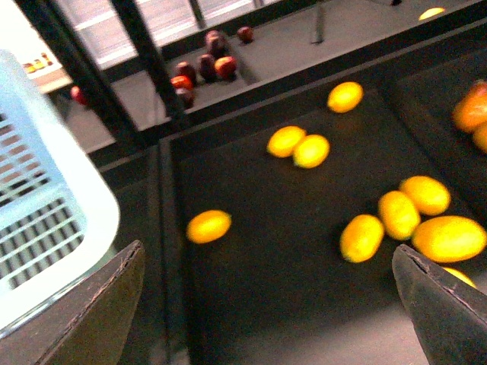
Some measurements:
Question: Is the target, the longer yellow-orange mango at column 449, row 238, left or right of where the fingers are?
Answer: right

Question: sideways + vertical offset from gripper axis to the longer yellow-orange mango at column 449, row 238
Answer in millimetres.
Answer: right: 286 and down: 210

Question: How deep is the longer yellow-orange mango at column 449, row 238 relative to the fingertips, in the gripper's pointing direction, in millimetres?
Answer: 260

